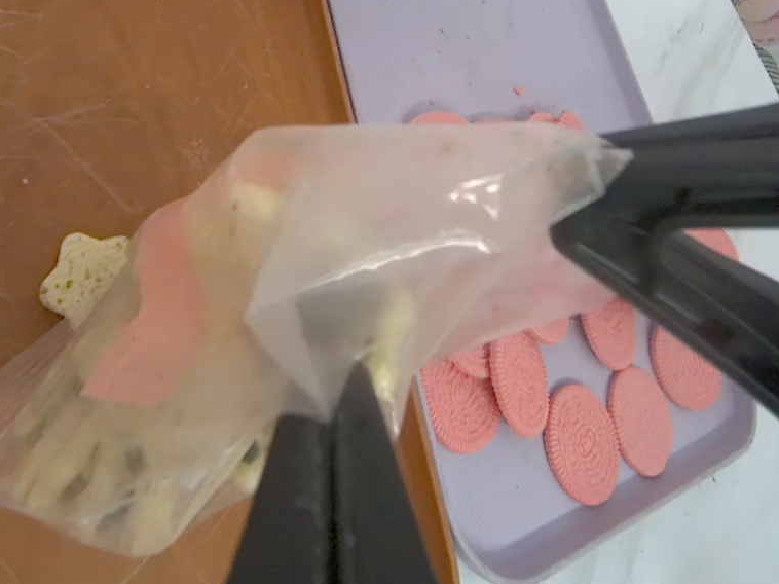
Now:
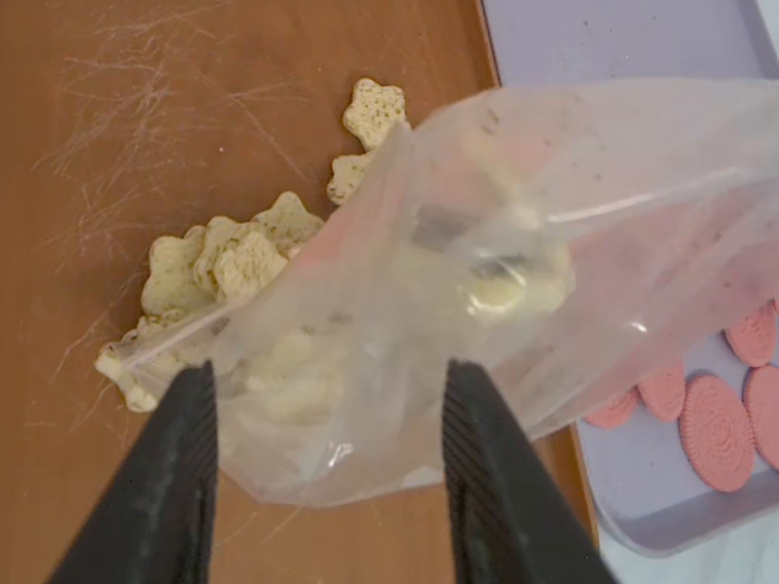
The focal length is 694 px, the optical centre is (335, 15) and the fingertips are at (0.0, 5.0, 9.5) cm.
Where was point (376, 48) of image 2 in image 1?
[214, 63]
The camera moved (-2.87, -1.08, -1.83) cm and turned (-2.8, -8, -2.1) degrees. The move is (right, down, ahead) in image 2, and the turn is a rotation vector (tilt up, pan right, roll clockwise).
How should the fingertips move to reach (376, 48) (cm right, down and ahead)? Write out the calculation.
In image 1: (214, 63)
Lens distortion: small
Without the rotation = (214, 63) rotated by (2.8, 8, 2.1) degrees = (311, 26)
Disparity in x = 311 - 376 = -65 px
Pixels from centre = 311 - 335 = -24 px
Depth = (focal length * move right - pixels from centre * move ahead) / disparity = (694 * (-2.87) - (-24) * (-1.83)) / (-65) = (-1991.78 - 43.92) / (-65) = -2035.7 / (-65) = 31.3 cm
Right of the camera = (x - centre x) * depth / focal length = (376 - 335) * 31.3 / 694 = 1.8 cm
Down from the camera = (y - centre y) * depth / focal length = (48 - 15) * 31.3 / 694 = 1.5 cm
From the fingertips = (right, down, depth) - fingertips = (1.8, 1.5, 31.3) - (0.0, 5.0, 9.5) = (1.8, -3.5, 21.8) cm
Would the fingertips close on that exact spot? no
